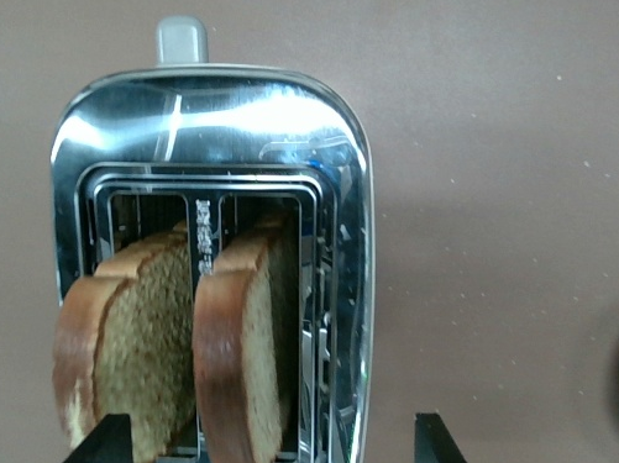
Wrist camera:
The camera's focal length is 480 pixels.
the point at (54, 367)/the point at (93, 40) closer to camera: The point at (54, 367)
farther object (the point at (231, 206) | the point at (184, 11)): The point at (184, 11)
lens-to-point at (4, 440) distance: 46 centimetres
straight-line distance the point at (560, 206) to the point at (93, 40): 40 centimetres
